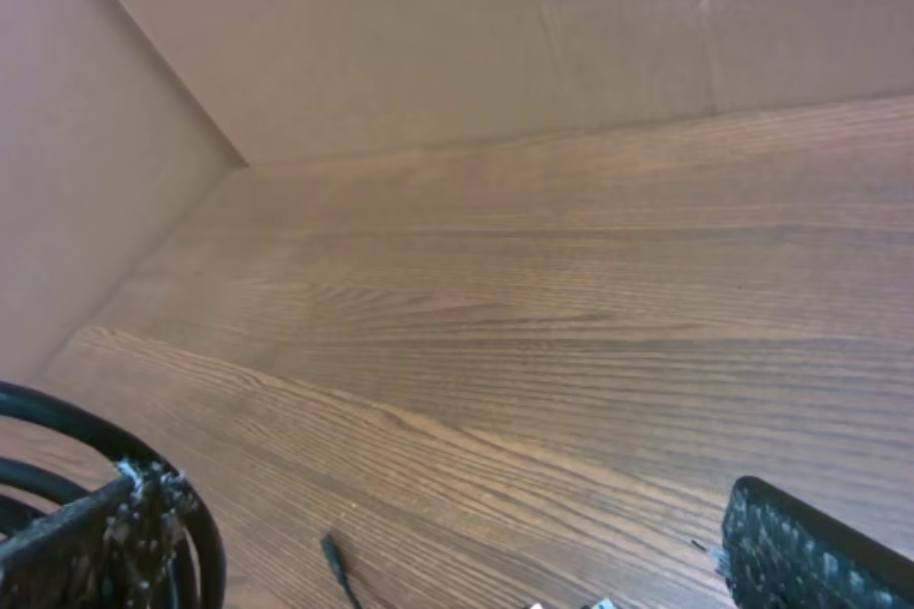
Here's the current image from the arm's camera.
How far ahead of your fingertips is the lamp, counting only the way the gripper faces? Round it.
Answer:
The camera can't see the lamp from here.
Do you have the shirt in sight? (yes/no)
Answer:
no
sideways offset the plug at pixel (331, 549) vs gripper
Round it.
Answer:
It's 9 cm to the left.
